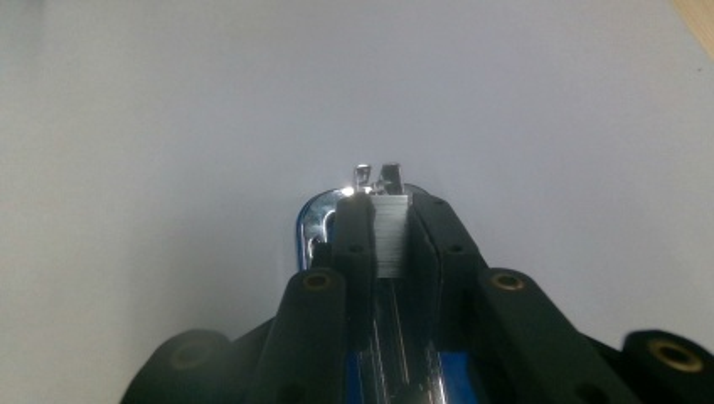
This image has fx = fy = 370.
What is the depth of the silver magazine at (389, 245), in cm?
10.2
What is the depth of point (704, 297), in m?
0.146
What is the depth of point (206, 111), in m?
0.170
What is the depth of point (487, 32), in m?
0.199
